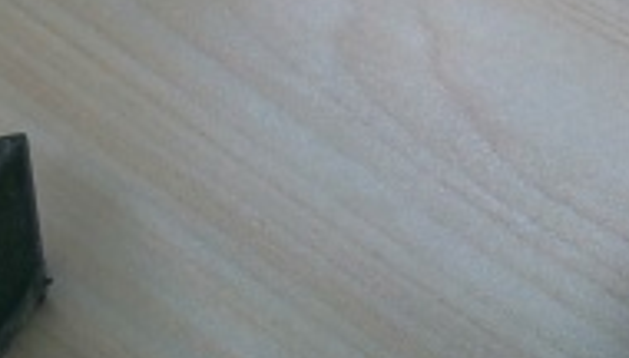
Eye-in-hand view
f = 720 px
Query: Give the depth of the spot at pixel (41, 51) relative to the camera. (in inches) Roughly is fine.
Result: 4 in
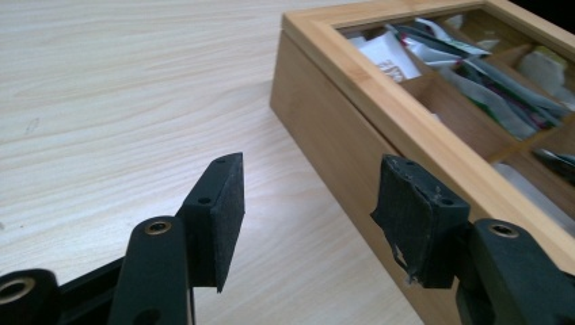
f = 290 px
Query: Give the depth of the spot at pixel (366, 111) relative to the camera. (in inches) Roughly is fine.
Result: 6 in
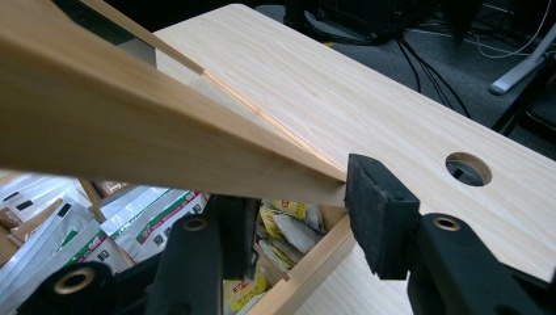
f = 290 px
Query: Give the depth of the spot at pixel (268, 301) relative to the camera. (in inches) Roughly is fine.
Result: 7 in
